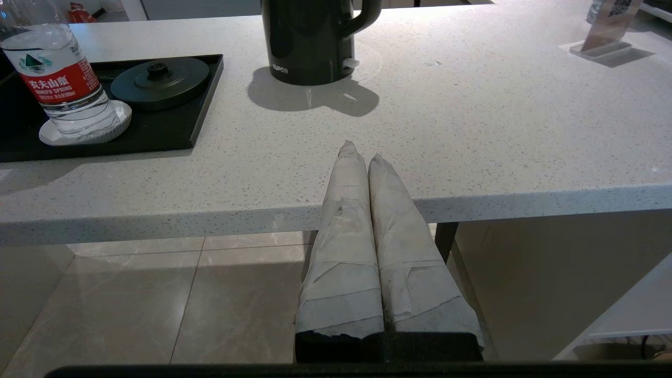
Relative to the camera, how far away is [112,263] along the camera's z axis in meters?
1.195

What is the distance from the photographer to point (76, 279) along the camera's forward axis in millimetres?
1157

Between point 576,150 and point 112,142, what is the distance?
50.8 centimetres

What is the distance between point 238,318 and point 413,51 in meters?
0.924

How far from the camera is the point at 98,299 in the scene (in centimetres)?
110.2

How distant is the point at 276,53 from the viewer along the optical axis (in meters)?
0.455

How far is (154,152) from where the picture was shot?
14.62 inches

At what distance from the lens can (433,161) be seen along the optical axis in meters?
0.347

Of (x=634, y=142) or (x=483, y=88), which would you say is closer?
(x=634, y=142)

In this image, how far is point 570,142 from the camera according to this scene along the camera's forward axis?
0.362m

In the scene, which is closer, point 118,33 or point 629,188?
point 629,188

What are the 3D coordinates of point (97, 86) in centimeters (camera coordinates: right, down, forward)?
(-26.2, -11.1, 36.2)

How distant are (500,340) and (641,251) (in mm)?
506

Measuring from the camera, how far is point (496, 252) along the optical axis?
88.8 cm

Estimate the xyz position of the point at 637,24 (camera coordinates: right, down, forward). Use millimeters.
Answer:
(520, -283, 570)

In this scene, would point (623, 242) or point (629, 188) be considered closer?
point (629, 188)

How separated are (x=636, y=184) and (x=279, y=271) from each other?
40.32 inches

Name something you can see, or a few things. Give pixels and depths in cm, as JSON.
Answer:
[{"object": "kettle", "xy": [309, 42], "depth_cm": 43.2}]
